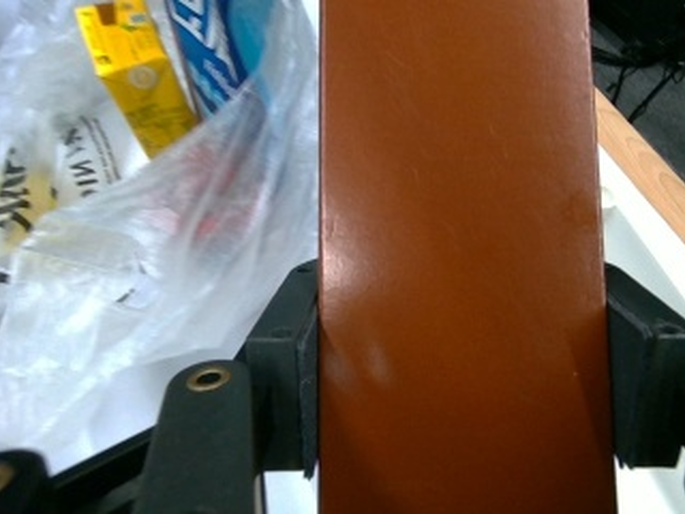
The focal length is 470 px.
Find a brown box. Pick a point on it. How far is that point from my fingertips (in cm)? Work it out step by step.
Where the fingertips would meet: pixel (446, 292), depth ≈ 11.2 cm
Brown box: pixel (461, 258), depth ≈ 8.0 cm
Ahead = object depth - fingertip depth = 8.0 - 11.2 = -3.2 cm
Right of the fingertips ≈ 0.0 cm
Down from the fingertips ≈ -0.8 cm
Straight-line distance = √(ahead² + right² + down²) = √((-3.2)² + 0.0² + (-0.8)²) = 3.3 cm
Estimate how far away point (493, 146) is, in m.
0.082
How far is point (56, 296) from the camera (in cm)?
23.1
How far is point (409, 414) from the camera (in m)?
0.077
